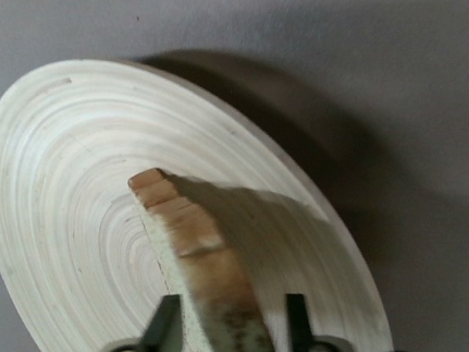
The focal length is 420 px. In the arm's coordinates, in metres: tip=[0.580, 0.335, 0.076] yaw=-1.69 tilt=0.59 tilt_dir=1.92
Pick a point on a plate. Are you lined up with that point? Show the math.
Plate: pixel (78, 125)
Going straight down, the gripper lands at: (287, 256)
Gap right in the image ~ -0.135 m
Gap up in the image ~ 0.047 m
Image right, in the arm's axes = (cos(yaw), sin(yaw)) = (cos(-1.69), sin(-1.69)) = (-0.119, -0.993)
Image up, in the arm's axes = (-sin(yaw), cos(yaw)) = (0.993, -0.119)
Move = gap right * image right + gap up * image up = -0.135 * (-0.119, -0.993) + 0.047 * (0.993, -0.119) = (0.063, 0.128) m
Goal = tip + move = (0.580, 0.335) + (0.063, 0.128) = (0.643, 0.463) m
Distance to move = sqrt(0.063**2 + 0.128**2) = 0.143 m
Lined up (within 0.02 m)? 0.143 >= 0.02, so no
